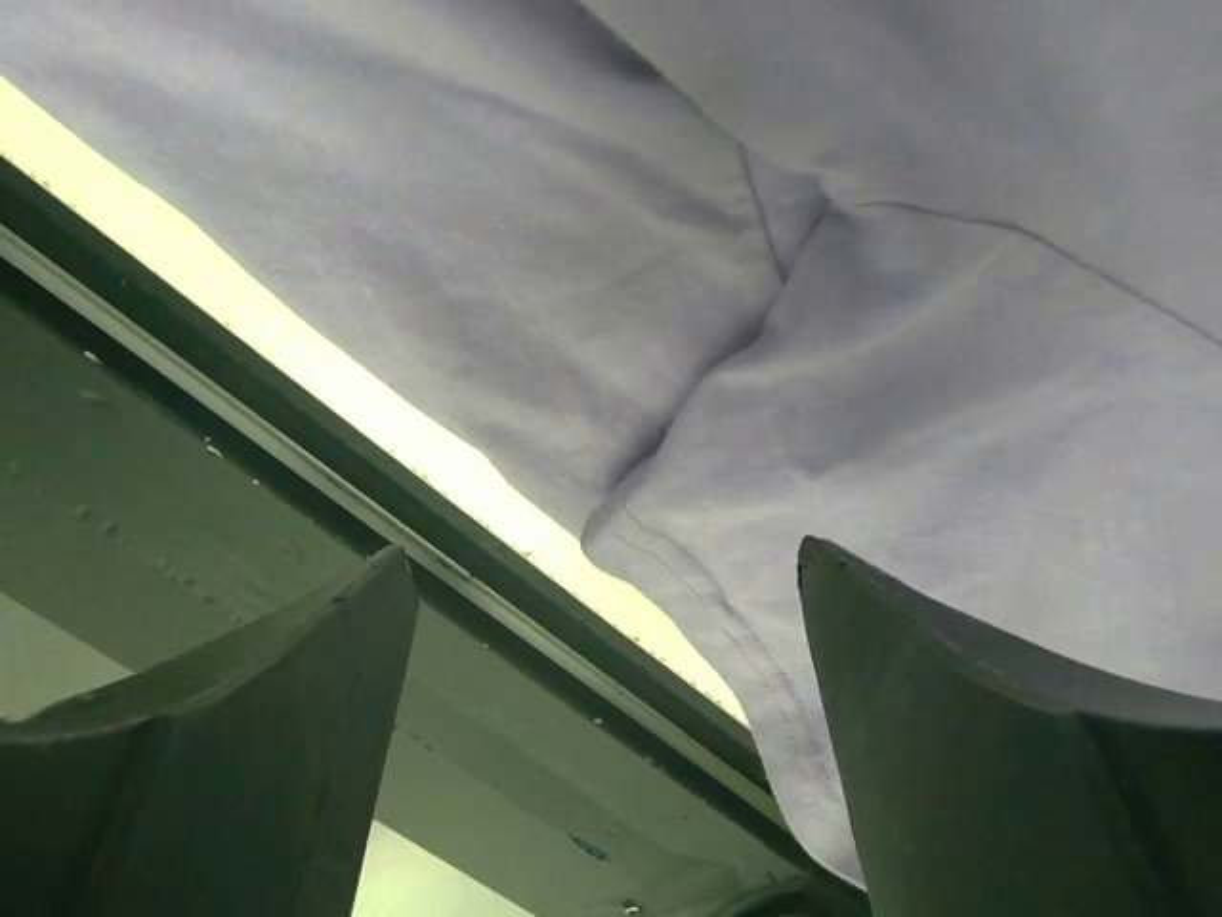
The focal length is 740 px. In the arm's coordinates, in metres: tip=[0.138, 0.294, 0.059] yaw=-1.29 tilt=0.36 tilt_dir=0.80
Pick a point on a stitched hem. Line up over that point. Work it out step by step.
Stitched hem: at (688, 574)
Where the gripper would land: (638, 436)
Gap right in the image ≈ 0.015 m
Gap up in the image ≈ -0.046 m
Image right, in the arm's axes = (cos(yaw), sin(yaw)) = (cos(-1.29), sin(-1.29)) = (0.277, -0.961)
Image up, in the arm's axes = (-sin(yaw), cos(yaw)) = (0.961, 0.277)
Move = gap right * image right + gap up * image up = 0.015 * (0.277, -0.961) + (-0.046) * (0.961, 0.277) = (-0.040, -0.027) m
Goal = tip + move = (0.138, 0.294) + (-0.040, -0.027) = (0.098, 0.267) m
Distance to move = sqrt((-0.040)^2 + (-0.027)^2) = 0.048 m
Lined up to begin with (within 0.02 m)? 0.048 >= 0.02, so no
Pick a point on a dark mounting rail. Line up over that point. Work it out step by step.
Dark mounting rail: at (191, 516)
Where the gripper would land: (638, 436)
Gap right in the image ≈ -0.141 m
Gap up in the image ≈ -0.041 m
Image right, in the arm's axes = (cos(yaw), sin(yaw)) = (cos(-1.29), sin(-1.29)) = (0.277, -0.961)
Image up, in the arm's axes = (-sin(yaw), cos(yaw)) = (0.961, 0.277)
Move = gap right * image right + gap up * image up = -0.141 * (0.277, -0.961) + (-0.041) * (0.961, 0.277) = (-0.078, 0.124) m
Goal = tip + move = (0.138, 0.294) + (-0.078, 0.124) = (0.060, 0.418) m
Distance to move = sqrt((-0.078)^2 + 0.124^2) = 0.146 m
Lined up to begin with (within 0.02 m)? 0.146 >= 0.02, so no
